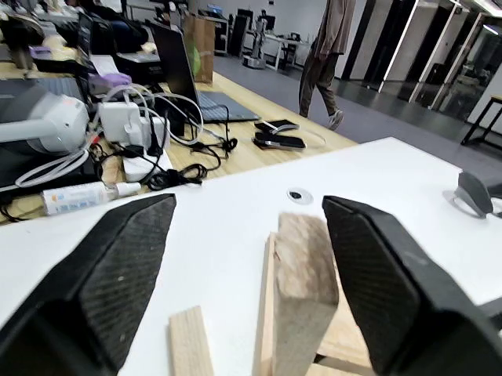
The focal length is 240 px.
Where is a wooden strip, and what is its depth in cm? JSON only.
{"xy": [190, 356], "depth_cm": 22.1}
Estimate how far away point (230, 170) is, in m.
0.576
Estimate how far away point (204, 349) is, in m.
0.226
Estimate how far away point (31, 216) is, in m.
0.356
